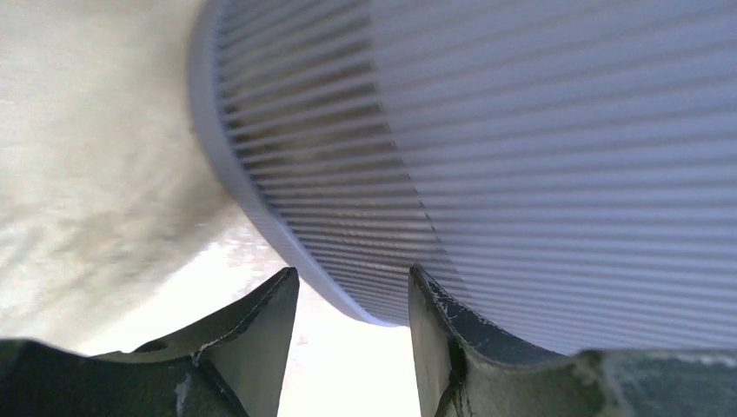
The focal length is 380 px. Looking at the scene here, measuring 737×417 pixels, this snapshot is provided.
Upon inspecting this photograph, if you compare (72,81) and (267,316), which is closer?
(267,316)

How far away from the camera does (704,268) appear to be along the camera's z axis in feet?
0.31

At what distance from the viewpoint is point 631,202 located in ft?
0.30

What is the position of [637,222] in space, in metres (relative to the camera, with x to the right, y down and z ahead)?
(0.067, 0.003, 0.094)

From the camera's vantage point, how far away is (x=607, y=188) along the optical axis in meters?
0.09

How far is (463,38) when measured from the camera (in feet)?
0.29

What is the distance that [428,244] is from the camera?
0.13 metres

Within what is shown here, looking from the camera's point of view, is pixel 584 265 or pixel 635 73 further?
pixel 584 265

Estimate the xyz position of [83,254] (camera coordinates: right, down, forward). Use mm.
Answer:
(-110, 16, 141)

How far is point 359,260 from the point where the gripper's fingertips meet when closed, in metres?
0.009

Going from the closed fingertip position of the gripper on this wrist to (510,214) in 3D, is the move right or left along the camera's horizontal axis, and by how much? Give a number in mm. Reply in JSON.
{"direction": "right", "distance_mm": 48}

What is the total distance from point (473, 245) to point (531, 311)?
0.03 m

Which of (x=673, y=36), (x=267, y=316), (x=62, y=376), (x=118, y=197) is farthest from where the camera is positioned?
(x=118, y=197)

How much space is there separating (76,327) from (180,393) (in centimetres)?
12.3

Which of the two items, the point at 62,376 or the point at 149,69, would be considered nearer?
the point at 62,376

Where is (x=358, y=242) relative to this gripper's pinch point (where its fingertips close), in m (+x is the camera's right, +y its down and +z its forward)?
(0.001, -0.012, 0.001)

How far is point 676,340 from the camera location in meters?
0.11

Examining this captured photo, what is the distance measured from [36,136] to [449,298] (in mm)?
151

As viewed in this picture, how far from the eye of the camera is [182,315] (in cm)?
16.8

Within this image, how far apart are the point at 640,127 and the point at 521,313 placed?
0.248ft

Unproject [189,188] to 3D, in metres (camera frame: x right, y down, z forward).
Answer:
(-0.083, -0.011, 0.168)

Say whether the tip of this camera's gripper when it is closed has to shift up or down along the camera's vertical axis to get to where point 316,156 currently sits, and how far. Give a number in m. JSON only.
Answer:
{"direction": "up", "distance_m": 0.044}

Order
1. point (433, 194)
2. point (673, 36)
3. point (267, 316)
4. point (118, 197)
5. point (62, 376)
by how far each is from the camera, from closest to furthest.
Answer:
point (62, 376) < point (673, 36) < point (267, 316) < point (433, 194) < point (118, 197)

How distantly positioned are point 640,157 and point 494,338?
5.4cm

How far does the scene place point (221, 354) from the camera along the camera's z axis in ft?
0.23

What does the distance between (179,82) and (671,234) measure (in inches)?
7.27

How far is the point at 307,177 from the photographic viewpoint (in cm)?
14.1
